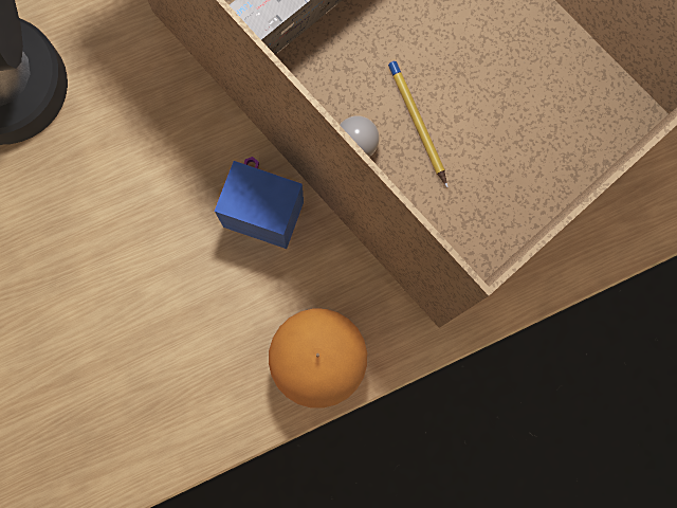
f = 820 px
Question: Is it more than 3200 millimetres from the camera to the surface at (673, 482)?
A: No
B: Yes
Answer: A

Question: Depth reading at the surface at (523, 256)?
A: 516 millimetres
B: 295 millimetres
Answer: A

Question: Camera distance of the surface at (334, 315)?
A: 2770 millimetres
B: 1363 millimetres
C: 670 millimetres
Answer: C

